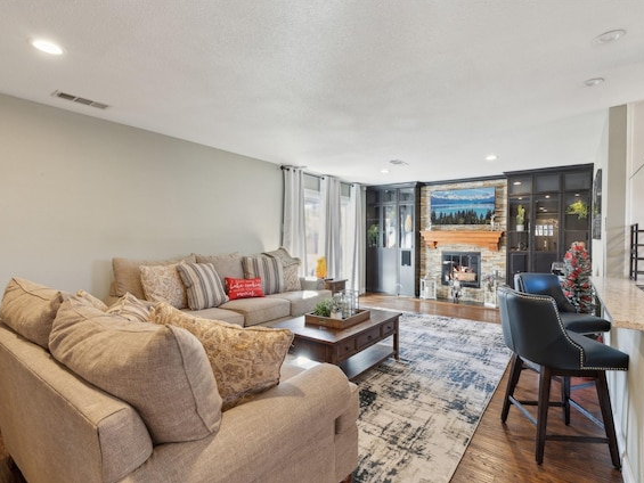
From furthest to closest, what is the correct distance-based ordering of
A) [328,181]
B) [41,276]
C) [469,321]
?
[328,181], [469,321], [41,276]

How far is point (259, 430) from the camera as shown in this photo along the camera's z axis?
112 centimetres

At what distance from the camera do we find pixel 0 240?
286 cm

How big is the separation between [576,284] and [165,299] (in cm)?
415

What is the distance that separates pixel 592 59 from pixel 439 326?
3507mm

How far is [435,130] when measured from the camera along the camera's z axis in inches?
142

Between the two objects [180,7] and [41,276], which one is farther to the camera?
[41,276]

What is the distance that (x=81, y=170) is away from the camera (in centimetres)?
332

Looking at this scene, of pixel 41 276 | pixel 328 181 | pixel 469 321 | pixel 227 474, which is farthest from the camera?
pixel 328 181

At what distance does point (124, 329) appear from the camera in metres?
1.13

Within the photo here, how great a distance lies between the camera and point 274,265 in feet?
15.2

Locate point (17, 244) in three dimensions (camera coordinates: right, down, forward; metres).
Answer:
(-2.63, 0.02, 2.95)

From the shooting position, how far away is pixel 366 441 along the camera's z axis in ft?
6.97

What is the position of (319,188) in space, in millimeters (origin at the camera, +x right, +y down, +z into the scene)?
(-38, -1009, 6383)

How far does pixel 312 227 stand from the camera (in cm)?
643

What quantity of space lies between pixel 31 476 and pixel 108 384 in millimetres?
969

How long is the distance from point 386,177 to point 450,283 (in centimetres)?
251

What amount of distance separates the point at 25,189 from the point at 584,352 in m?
4.32

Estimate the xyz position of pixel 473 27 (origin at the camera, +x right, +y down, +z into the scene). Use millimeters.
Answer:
(841, -1184, 1837)

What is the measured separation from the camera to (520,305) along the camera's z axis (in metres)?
1.93

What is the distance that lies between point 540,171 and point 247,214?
16.2ft

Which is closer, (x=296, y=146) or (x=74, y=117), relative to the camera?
(x=74, y=117)

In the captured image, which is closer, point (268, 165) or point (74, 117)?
point (74, 117)
